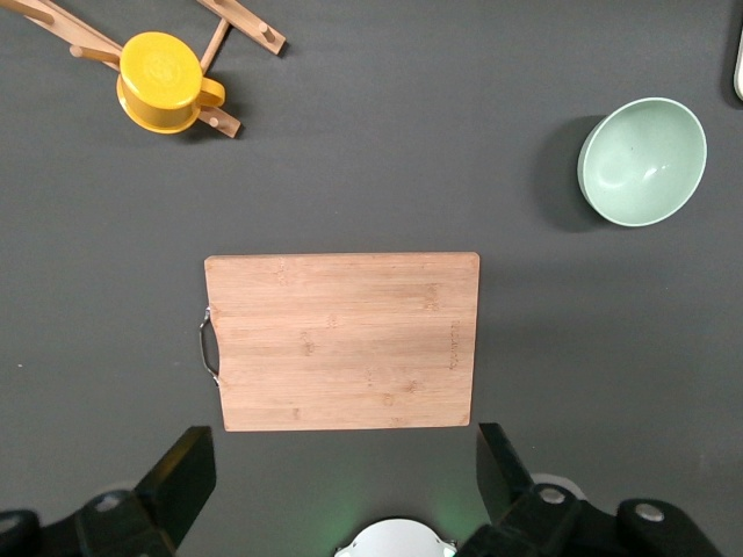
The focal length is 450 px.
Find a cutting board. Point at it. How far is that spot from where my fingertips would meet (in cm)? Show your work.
Where the fingertips would meet: pixel (346, 453), depth ≈ 16.4 cm
Cutting board: pixel (343, 339), depth ≈ 56.9 cm
Forward = object depth − fingertip depth = 56.9 − 16.4 = 40.5 cm
Right of the fingertips ≈ -3.0 cm
Down from the fingertips ≈ 0.9 cm
Straight-line distance = √(forward² + right² + down²) = √(40.5² + (-3.0)² + 0.9²) = 40.6 cm
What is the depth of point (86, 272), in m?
0.54
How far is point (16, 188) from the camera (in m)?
0.51
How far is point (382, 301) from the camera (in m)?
0.56
